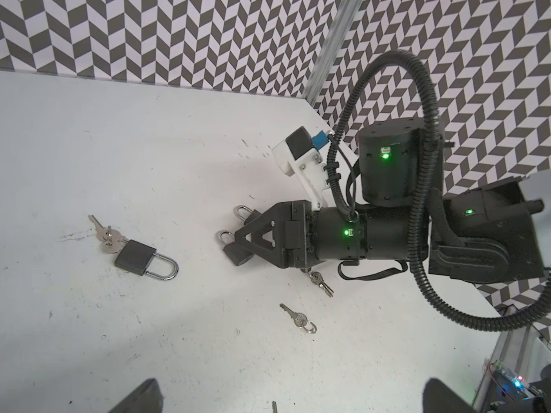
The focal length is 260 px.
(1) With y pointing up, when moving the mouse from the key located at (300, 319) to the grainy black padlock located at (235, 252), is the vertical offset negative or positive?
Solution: positive
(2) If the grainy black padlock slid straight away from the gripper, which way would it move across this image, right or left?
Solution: left
